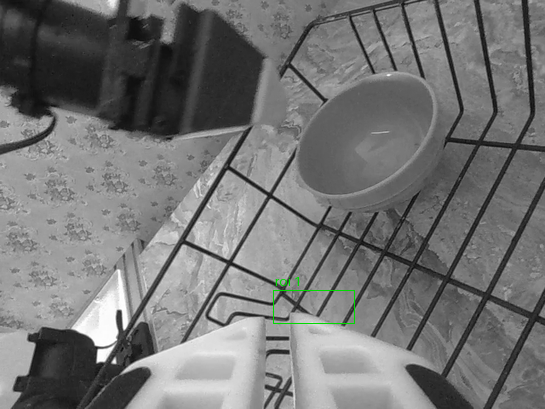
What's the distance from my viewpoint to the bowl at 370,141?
approximately 297 mm

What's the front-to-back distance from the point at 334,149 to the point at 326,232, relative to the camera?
approximately 45 mm

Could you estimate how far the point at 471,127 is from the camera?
approximately 290 mm

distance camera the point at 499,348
approximately 208 mm

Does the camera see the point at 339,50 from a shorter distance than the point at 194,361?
no

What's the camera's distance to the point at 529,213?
approximately 216 mm

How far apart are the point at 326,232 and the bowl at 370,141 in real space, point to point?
approximately 104 mm

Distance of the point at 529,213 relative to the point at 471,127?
approximately 105 mm

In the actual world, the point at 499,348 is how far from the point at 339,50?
approximately 427 mm

